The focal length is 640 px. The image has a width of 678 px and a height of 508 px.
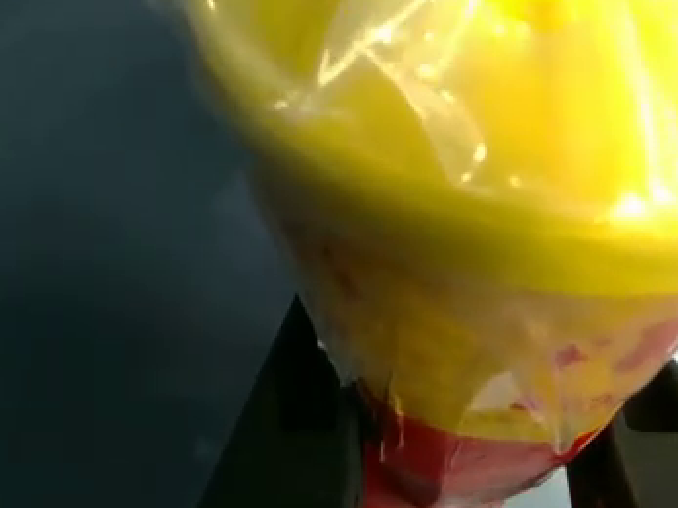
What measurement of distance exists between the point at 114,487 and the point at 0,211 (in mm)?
125

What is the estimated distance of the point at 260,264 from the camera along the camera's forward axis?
0.275 metres

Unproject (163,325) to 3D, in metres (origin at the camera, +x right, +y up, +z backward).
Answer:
(-0.068, -0.028, -0.259)

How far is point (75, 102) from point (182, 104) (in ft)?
0.156

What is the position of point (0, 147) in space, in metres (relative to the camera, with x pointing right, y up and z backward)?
(-0.145, 0.046, -0.294)

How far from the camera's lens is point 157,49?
1.090 feet

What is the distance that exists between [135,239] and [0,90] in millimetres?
103

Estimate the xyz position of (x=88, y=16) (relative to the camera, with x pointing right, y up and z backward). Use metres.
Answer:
(-0.125, 0.120, -0.340)

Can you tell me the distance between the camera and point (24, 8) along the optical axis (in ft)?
1.109

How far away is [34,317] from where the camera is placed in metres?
0.256

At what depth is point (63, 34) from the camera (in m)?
0.332

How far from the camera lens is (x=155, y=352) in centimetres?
25.3

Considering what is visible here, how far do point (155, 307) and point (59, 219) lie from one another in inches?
2.27

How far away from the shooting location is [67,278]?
26.5cm

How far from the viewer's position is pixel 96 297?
26.2 centimetres

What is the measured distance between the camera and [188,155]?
0.985 feet

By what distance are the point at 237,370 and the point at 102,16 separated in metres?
0.205
